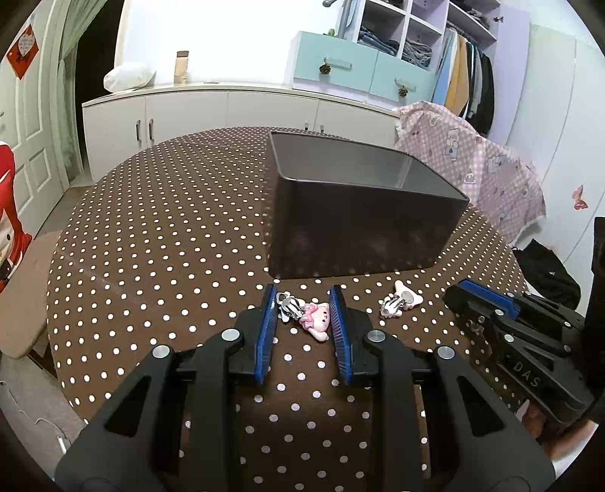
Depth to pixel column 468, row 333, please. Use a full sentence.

Pixel column 468, row 333 lies at roughly 12.7 centimeters from the camera.

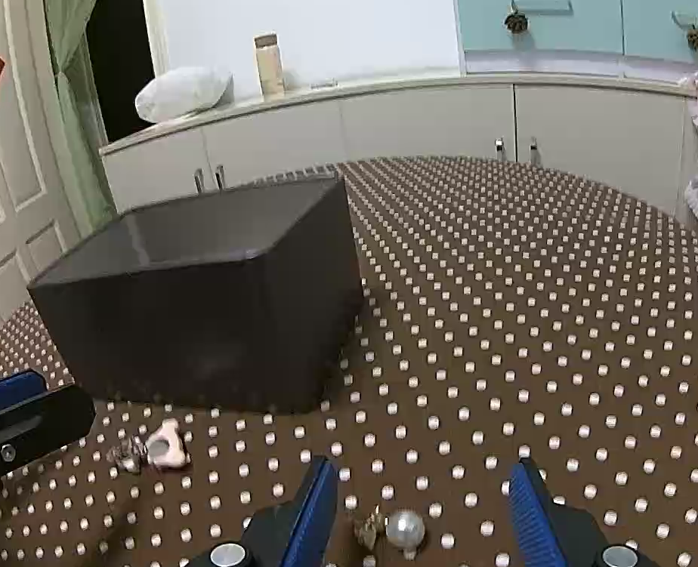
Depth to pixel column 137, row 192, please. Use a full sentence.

Pixel column 137, row 192 lies at roughly 124.4 centimeters from the camera.

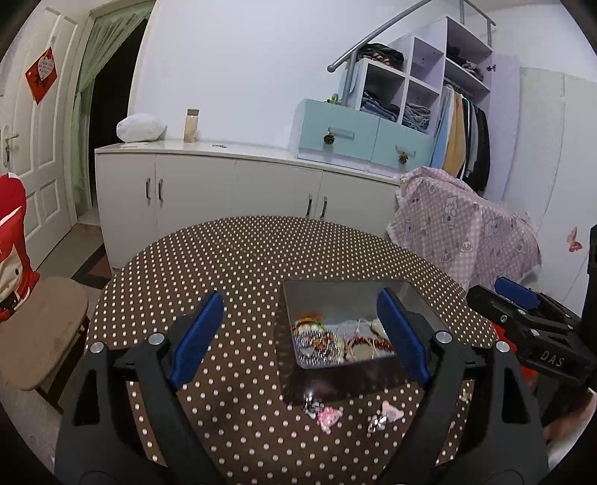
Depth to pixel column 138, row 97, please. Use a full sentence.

Pixel column 138, row 97 lies at roughly 103.5 centimeters from the camera.

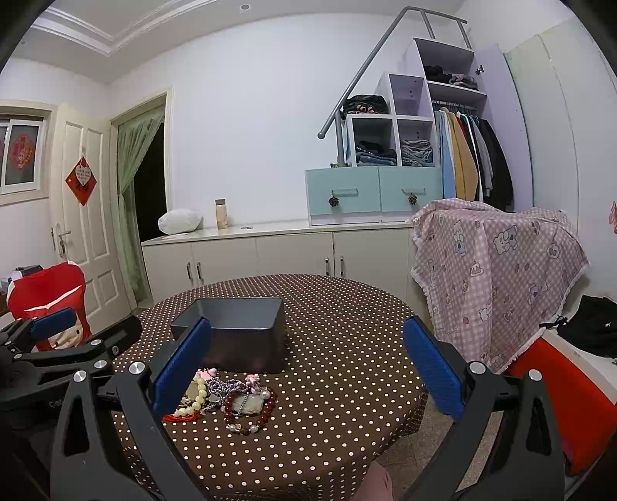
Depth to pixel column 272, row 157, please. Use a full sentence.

Pixel column 272, row 157 lies at roughly 148.5 centimeters from the camera.

